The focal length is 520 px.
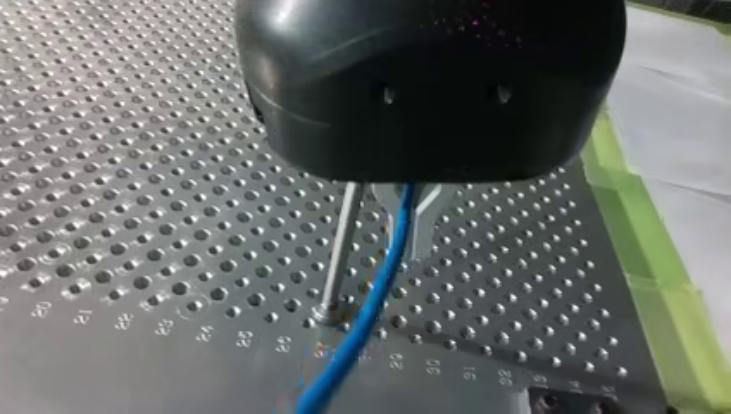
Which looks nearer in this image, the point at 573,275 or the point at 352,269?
the point at 352,269

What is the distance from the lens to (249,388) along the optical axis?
0.823ft

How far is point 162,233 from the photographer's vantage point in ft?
1.01

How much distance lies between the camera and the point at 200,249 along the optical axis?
0.30 metres

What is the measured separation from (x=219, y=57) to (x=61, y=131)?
149 mm

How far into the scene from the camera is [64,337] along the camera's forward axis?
0.25 metres

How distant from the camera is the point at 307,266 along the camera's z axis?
0.31 m

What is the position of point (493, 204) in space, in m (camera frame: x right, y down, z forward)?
(0.089, -0.014, 0.380)

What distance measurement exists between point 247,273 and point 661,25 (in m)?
0.70

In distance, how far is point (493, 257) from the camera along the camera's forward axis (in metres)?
0.34

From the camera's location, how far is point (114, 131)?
1.184 ft

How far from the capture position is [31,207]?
0.30m

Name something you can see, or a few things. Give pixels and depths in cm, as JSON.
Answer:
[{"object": "thin post", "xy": [338, 250], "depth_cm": 24.9}]

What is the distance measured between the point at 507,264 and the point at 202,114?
24.4 centimetres

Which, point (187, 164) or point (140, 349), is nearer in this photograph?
point (140, 349)

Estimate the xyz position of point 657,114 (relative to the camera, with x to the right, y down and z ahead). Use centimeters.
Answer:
(29.1, -11.0, 53.4)

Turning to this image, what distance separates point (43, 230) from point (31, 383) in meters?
0.09

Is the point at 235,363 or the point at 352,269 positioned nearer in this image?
the point at 235,363
